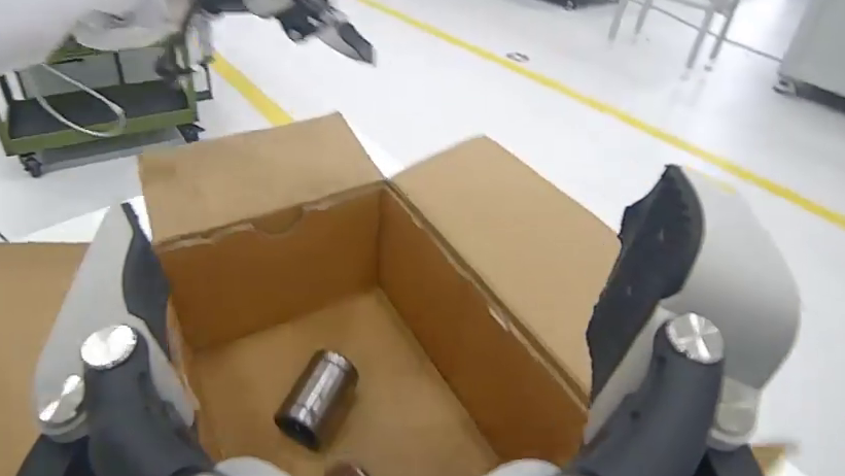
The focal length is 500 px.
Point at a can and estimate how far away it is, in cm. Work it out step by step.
Pixel: (316, 400)
Endpoints: (295, 383), (345, 415)
Apparent size = sqrt((345 - 295)^2 + (415 - 383)^2) = 59 px
True size ≈ 5.5 cm
Distance = focal length * true size / apparent size = 500 * 5.5 / 59 = 46.6 cm
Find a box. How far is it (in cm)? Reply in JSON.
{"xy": [256, 198], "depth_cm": 46.3}
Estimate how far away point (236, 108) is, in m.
2.190
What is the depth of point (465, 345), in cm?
42.5
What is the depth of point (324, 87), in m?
2.425
